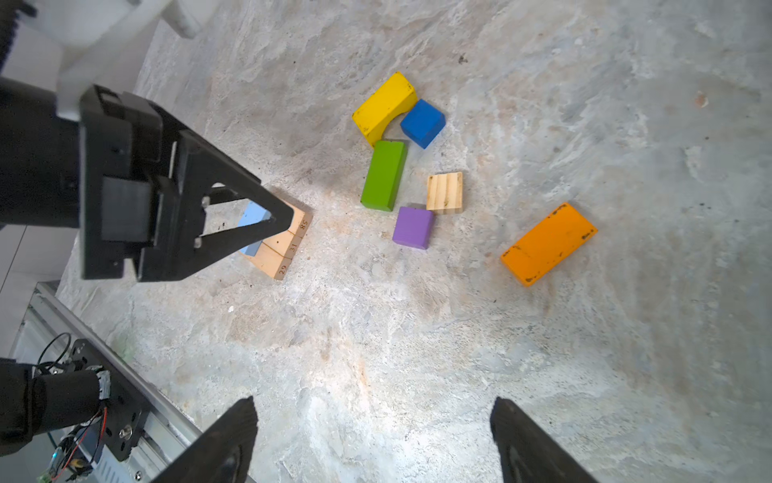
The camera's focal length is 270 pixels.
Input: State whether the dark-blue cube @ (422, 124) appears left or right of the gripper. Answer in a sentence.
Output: To grasp the dark-blue cube @ (422, 124), the jaws have to slide right.
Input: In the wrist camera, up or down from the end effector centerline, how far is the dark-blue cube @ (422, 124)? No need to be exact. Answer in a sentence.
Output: The TCP, moving up or down in the tool frame to center on the dark-blue cube @ (422, 124), needs to go 8 cm up.
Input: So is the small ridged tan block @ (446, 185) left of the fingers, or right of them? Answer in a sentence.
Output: To reach the small ridged tan block @ (446, 185), the hand has to go right.
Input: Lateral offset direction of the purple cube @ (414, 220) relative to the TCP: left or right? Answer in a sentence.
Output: To bring the tool in line with the purple cube @ (414, 220), nudge it right.
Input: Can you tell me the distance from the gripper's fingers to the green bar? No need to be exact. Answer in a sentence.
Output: The green bar lies roughly 20 cm from the fingertips.
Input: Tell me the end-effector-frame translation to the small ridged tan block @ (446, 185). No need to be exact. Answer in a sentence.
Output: The TCP reaches the small ridged tan block @ (446, 185) after a tool-frame translation of 7 cm right, 4 cm up and 17 cm forward.
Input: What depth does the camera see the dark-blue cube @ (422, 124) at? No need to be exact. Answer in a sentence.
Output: The dark-blue cube @ (422, 124) sits 25 cm from the camera.
